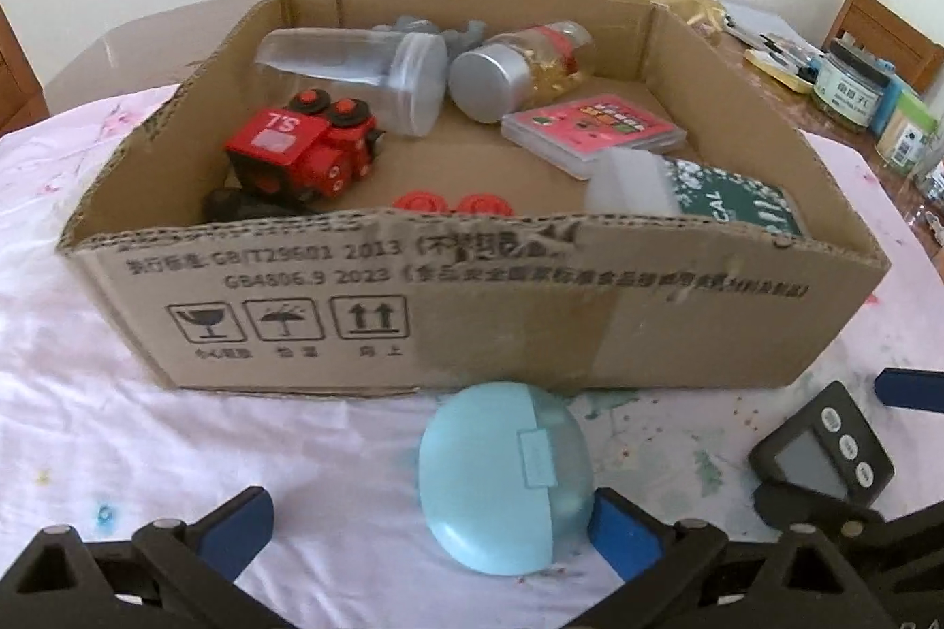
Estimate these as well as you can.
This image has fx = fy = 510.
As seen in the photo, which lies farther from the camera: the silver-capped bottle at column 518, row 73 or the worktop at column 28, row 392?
silver-capped bottle
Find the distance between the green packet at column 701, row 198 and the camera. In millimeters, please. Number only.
146
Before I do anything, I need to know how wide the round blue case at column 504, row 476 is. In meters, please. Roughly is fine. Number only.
0.05
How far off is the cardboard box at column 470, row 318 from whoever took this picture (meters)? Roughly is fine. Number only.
0.13
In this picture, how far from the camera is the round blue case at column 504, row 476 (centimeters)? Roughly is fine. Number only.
13
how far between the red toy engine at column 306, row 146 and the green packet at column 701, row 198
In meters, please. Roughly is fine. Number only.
0.14
